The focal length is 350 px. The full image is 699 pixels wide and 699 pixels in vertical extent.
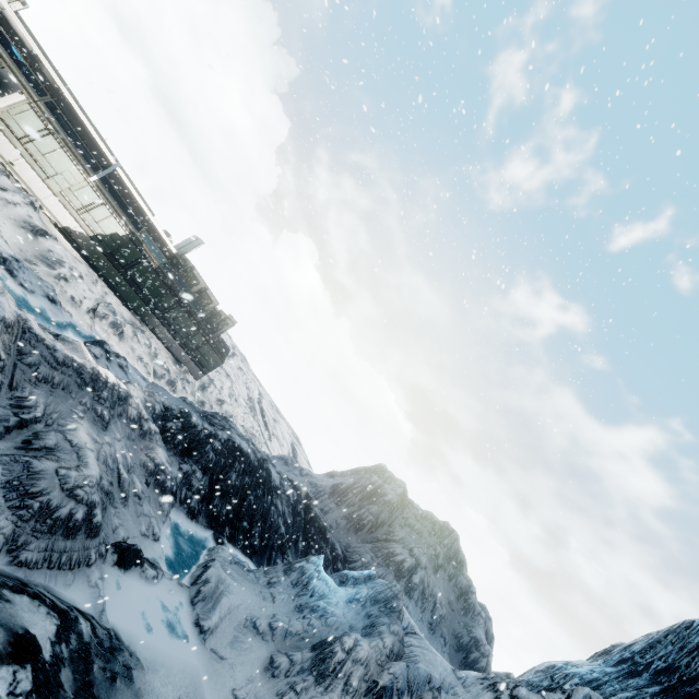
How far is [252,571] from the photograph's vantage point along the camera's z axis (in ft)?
40.4

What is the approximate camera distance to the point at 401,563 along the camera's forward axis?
1054 inches

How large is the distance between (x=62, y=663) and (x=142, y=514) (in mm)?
5705

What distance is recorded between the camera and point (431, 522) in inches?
1373

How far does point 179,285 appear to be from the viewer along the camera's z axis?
2375 centimetres

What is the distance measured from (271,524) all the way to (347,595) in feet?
24.0

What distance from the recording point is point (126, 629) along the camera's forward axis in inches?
281

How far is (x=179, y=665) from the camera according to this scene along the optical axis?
25.5 ft

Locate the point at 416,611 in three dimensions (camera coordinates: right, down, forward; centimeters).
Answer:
(507, 1975, 2639)

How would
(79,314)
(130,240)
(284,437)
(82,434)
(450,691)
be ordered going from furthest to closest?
1. (284,437)
2. (130,240)
3. (79,314)
4. (450,691)
5. (82,434)

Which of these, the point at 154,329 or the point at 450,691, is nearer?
the point at 450,691

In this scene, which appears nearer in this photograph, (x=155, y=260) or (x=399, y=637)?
(x=399, y=637)

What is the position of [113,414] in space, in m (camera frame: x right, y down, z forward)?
(-6.88, 1.89, 10.16)

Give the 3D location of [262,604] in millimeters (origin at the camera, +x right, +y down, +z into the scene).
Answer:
(-2781, 8169, 11195)

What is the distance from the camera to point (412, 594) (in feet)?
85.2

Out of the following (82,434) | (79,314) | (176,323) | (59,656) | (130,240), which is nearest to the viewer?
(59,656)

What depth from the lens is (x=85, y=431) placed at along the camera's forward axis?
8617 mm

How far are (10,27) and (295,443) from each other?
59499 mm

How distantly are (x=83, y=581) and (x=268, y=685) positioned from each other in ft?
18.6

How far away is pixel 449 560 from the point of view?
109ft

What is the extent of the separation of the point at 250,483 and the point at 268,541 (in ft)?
10.4

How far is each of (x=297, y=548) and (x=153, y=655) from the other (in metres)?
15.2

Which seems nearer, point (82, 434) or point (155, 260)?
point (82, 434)
